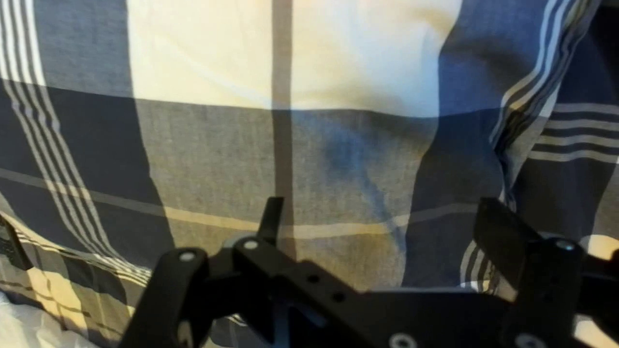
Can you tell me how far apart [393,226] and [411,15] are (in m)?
0.119

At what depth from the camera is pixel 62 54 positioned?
0.190 metres

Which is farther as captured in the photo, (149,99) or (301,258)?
(301,258)

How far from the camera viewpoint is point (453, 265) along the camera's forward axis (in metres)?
0.257

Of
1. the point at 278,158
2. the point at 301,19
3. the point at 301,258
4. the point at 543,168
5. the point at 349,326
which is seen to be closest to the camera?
the point at 349,326

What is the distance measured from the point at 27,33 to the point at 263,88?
139 mm

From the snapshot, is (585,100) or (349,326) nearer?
(349,326)

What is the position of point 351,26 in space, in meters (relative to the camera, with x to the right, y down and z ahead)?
(0.017, -0.064, 0.153)

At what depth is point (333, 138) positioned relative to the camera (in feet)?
0.583

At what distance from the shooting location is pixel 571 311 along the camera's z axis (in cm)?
8.0

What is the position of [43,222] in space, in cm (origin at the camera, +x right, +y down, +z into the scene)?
(-20.8, 3.6, 27.6)

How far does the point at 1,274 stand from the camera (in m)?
0.809

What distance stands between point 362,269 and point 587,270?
0.431ft

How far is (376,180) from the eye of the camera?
19.5 centimetres

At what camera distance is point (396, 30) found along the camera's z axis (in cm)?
15.5

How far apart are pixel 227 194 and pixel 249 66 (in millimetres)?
73

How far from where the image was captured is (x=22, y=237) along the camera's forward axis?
27.82 inches

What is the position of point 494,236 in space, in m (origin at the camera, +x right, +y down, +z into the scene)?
(0.074, 0.025, 0.144)

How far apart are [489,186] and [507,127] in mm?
38

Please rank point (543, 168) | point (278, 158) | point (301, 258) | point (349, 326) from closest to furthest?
1. point (349, 326)
2. point (278, 158)
3. point (301, 258)
4. point (543, 168)

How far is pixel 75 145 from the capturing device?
0.216 meters

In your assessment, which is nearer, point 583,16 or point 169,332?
point 169,332

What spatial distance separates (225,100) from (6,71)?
14.3 centimetres
